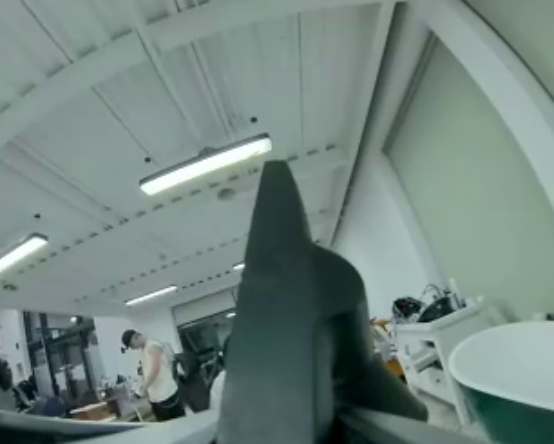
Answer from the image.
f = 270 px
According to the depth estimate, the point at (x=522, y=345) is 1.0 m from the camera.
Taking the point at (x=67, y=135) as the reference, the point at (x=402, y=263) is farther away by 1.0 m.
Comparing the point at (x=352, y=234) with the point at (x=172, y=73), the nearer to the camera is the point at (x=172, y=73).
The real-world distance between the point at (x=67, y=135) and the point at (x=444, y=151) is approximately 2.9 m.
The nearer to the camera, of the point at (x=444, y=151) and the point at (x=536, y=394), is the point at (x=536, y=394).
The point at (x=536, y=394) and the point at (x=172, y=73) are 2.8 m apart.
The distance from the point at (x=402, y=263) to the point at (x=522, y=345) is 1.9 m.
